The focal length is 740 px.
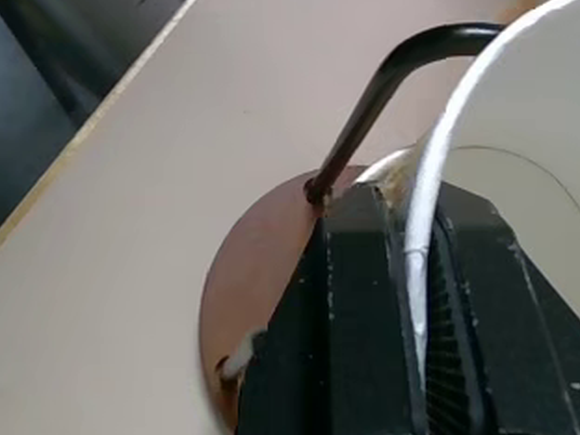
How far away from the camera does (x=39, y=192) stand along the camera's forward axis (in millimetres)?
248

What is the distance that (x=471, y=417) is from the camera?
63mm

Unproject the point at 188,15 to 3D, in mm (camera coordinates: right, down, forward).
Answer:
(-38, -75, 270)

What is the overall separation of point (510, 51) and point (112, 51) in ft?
1.323

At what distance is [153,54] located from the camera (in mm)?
264

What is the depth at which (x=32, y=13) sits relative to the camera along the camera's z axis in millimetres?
422

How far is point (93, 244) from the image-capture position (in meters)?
0.246

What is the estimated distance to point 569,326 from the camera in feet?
0.221

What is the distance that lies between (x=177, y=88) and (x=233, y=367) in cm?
9.8

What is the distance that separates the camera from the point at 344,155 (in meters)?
0.217

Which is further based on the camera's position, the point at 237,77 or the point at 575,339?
the point at 237,77

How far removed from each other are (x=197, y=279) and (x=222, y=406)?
0.040 m

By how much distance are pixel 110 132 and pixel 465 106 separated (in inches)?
7.55

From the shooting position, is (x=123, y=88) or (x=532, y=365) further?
(x=123, y=88)

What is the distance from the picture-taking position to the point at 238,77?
0.878 feet

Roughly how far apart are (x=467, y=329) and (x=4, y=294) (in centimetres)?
20.1

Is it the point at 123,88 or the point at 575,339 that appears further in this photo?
the point at 123,88

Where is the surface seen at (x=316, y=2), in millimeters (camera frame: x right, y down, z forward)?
(10, -83, 280)

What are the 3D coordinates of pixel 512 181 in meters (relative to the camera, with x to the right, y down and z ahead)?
(0.044, -0.007, 0.145)

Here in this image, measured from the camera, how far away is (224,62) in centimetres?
26.8

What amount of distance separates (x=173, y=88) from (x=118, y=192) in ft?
0.139
